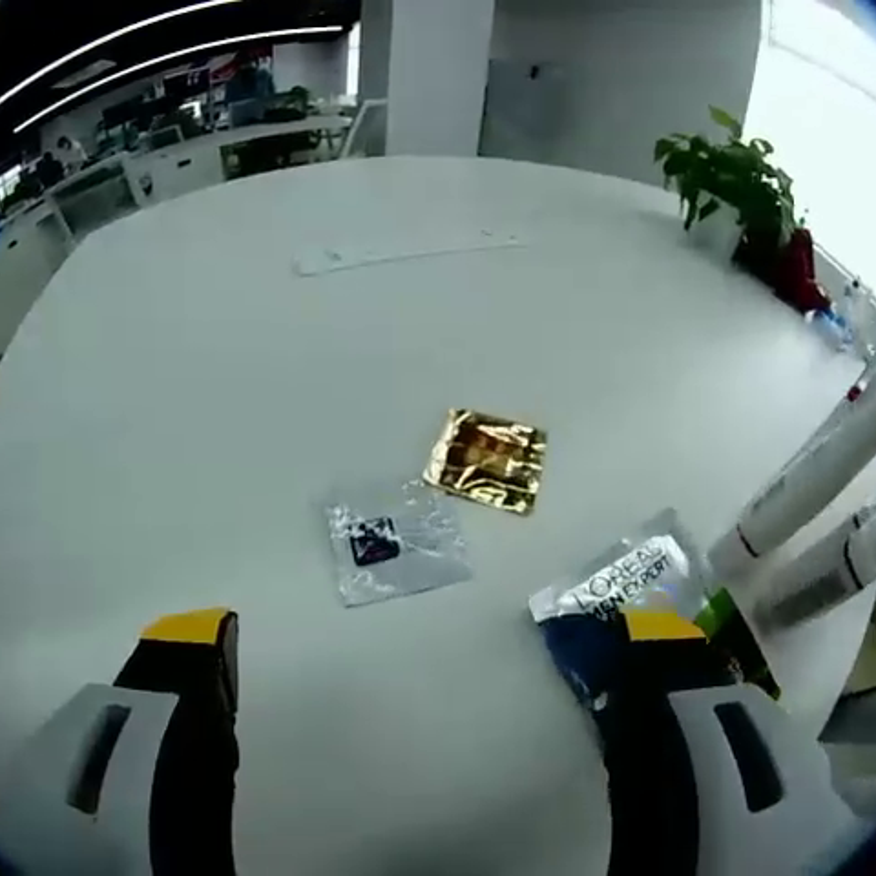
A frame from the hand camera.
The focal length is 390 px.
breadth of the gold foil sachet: 0.064 m
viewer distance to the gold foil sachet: 0.221 m
